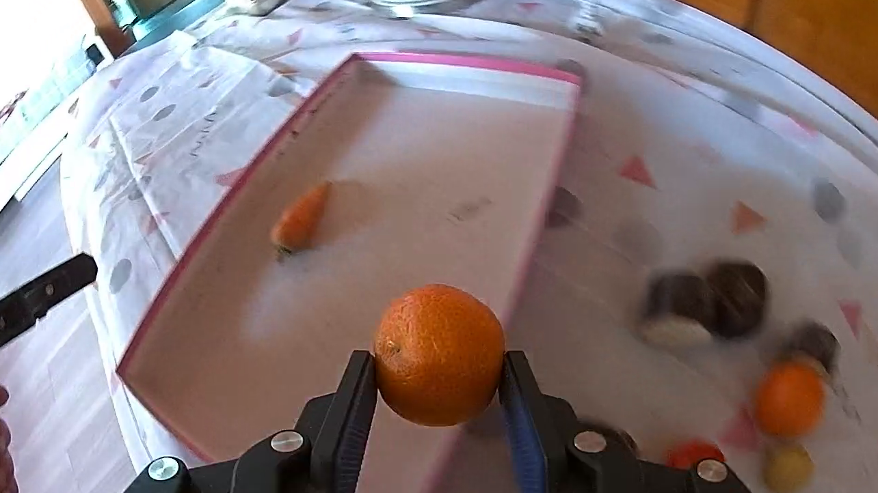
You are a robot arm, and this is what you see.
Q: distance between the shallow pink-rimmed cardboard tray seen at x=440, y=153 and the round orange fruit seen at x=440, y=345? 0.186 m
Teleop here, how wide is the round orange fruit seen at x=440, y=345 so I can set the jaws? 0.034 m
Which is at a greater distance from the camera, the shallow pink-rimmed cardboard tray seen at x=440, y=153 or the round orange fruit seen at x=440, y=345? The shallow pink-rimmed cardboard tray
